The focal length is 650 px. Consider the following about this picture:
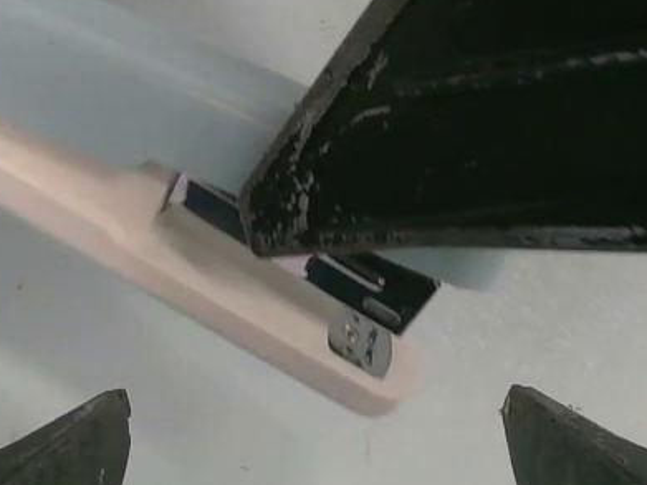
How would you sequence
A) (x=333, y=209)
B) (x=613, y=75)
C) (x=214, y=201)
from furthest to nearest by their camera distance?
(x=214, y=201) > (x=333, y=209) > (x=613, y=75)

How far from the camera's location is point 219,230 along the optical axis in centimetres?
13.6

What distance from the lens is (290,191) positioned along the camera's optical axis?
0.359ft

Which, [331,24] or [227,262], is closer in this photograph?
[227,262]

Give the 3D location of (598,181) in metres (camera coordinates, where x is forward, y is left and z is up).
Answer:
(0.092, -0.039, 0.008)

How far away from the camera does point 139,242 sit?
0.13 meters

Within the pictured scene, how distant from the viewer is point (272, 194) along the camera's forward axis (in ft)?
0.36

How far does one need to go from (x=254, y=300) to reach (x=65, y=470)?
0.05 meters

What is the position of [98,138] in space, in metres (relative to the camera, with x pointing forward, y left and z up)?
(0.118, 0.040, 0.018)

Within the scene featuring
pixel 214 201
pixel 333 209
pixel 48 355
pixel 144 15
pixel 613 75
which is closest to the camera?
pixel 613 75

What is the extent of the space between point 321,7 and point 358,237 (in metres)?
0.17

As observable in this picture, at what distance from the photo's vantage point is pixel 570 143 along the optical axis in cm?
9.2

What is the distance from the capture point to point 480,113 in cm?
9.5

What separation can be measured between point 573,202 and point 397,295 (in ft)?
0.14

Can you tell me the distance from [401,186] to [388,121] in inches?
0.41

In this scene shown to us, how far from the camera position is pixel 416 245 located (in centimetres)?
10.7

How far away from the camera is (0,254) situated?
22.1cm

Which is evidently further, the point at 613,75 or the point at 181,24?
the point at 181,24

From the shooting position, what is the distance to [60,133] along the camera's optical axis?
11.9 cm

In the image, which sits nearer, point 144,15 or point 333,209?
point 333,209

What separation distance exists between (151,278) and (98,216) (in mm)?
16

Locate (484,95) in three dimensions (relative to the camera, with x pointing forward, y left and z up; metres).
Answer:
(0.094, -0.023, 0.021)

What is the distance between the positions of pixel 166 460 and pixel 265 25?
0.539 ft
